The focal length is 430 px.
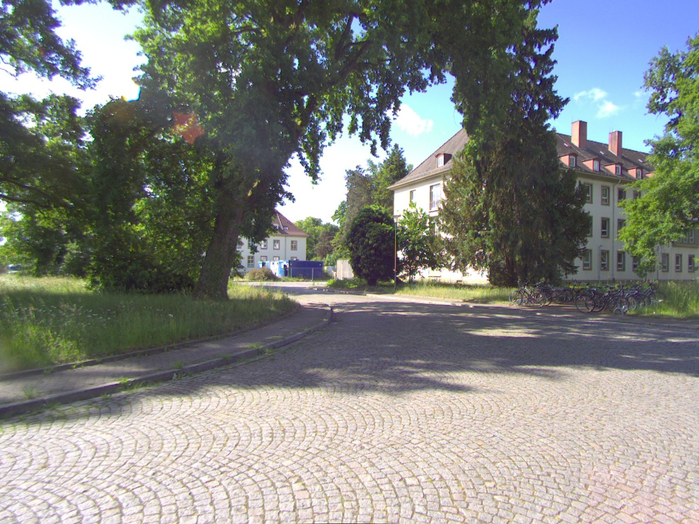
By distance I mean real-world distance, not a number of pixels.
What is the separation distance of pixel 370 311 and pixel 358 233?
19.8 m

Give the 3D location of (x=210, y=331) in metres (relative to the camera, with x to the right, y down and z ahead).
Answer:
(-3.10, 1.50, 9.60)

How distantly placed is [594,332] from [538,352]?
3475 millimetres

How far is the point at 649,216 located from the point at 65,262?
4818cm

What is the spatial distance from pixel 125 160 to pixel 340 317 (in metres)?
8.58

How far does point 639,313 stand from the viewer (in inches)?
628

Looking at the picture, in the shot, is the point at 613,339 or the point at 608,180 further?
the point at 608,180

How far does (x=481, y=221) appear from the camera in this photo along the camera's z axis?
3118 cm

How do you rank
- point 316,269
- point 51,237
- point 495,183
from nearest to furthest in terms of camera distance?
point 495,183 → point 51,237 → point 316,269

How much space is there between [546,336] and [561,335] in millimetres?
608

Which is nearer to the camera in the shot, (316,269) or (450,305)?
(450,305)

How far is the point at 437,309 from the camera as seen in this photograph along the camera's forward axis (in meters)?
16.6

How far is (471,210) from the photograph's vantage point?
2847 centimetres

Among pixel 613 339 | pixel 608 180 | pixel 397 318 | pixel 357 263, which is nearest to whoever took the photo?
pixel 613 339

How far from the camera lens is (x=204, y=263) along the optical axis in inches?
658

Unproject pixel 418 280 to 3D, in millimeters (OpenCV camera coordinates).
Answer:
(5315, 1426, 33109)

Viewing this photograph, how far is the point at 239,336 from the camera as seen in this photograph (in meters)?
9.46

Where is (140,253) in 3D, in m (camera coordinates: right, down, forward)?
(-10.42, -0.43, 21.46)

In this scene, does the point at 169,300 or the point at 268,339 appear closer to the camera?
the point at 268,339

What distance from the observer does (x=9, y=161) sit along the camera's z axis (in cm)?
1799

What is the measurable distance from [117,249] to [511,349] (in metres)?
19.4

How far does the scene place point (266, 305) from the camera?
14029mm

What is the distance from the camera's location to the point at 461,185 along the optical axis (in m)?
29.3
